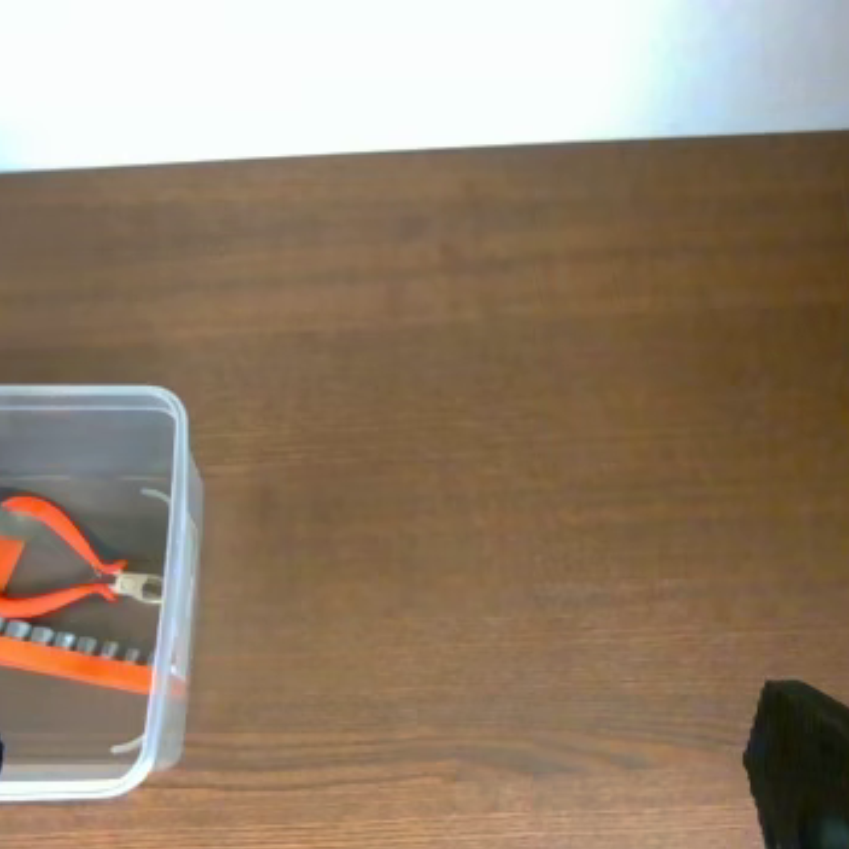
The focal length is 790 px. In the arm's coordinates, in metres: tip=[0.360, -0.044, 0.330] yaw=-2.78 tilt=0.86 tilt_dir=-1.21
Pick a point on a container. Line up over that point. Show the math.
Container: pixel (85, 445)
Where the gripper would land: (372, 771)
Error right in the picture ≈ -0.160 m
Error up in the picture ≈ 0.163 m
Picture right, in the arm's axes = (cos(yaw), sin(yaw)) = (cos(-2.78), sin(-2.78)) = (-0.935, -0.354)
Picture up, in the arm's axes = (-sin(yaw), cos(yaw)) = (0.354, -0.935)
Move = error right × picture right + error up × picture up = -0.160 × (-0.935, -0.354) + 0.163 × (0.354, -0.935) = (0.207, -0.096) m
Target = tip + move = (0.360, -0.044) + (0.207, -0.096) = (0.567, -0.140) m
Length of the move = √(0.207² + (-0.096)²) = 0.228 m
Lined up to begin with (within 0.02 m)? 0.228 ≥ 0.02, so no
